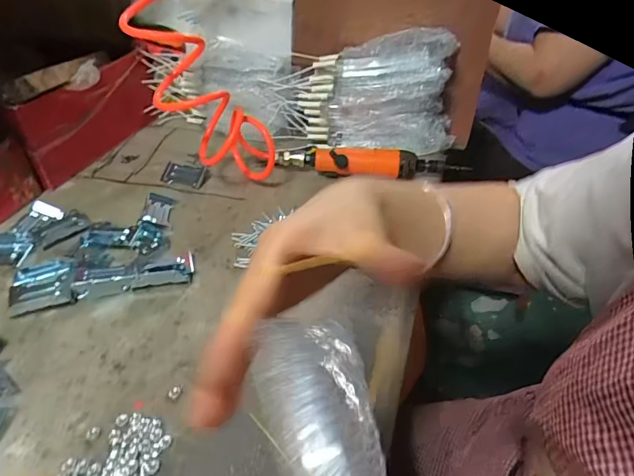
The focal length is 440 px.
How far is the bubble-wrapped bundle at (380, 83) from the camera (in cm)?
61.4
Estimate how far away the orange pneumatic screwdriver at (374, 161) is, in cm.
61.3
